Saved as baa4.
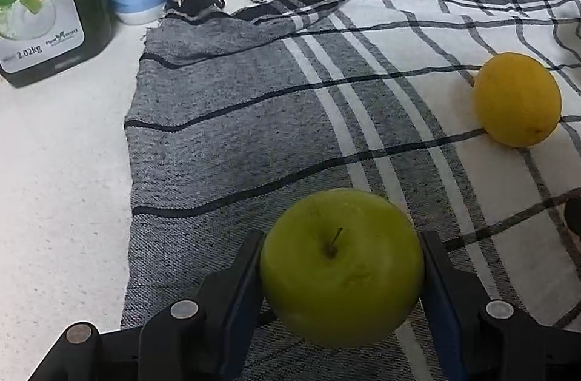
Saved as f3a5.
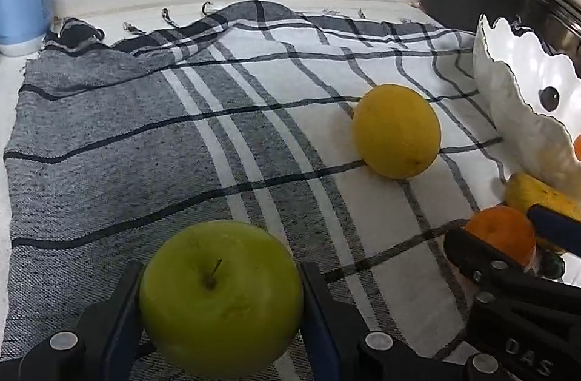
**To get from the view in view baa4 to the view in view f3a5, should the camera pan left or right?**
right

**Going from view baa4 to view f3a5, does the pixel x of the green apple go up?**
no

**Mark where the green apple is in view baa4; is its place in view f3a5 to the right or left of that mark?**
left

